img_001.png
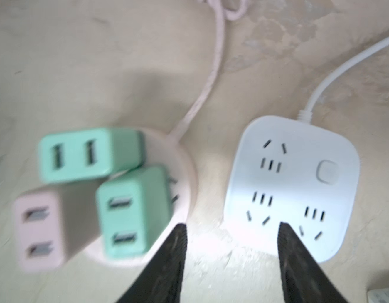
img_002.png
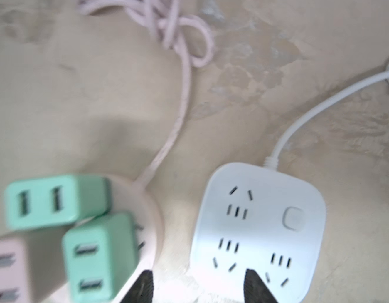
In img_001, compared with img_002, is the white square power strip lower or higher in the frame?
higher

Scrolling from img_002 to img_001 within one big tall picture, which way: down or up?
down

